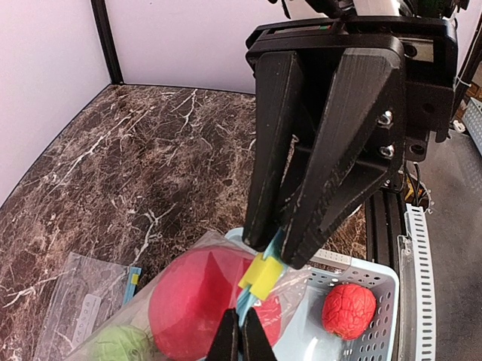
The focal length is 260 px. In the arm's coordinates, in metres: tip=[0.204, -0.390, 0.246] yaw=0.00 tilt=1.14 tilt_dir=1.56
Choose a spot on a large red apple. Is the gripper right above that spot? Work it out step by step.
Large red apple: at (196, 289)
Where the gripper would land: (237, 352)
Error right in the picture: about -0.021 m
Error up in the picture: about 0.019 m
Picture right, in the arm's axes = (cos(yaw), sin(yaw)) = (cos(0.00), sin(0.00)) = (1.000, 0.000)
Picture up, in the arm's axes = (-sin(yaw), cos(yaw)) = (0.000, 1.000)
Move = error right * picture right + error up * picture up = -0.021 * (1.000, 0.000) + 0.019 * (0.000, 1.000) = (-0.021, 0.019) m
Target = tip + move = (0.204, -0.390) + (-0.021, 0.019) = (0.183, -0.371) m
Distance to move = sqrt((-0.021)^2 + 0.019^2) = 0.028 m
Lined up (within 0.02 m)? 0.028 >= 0.02, so no
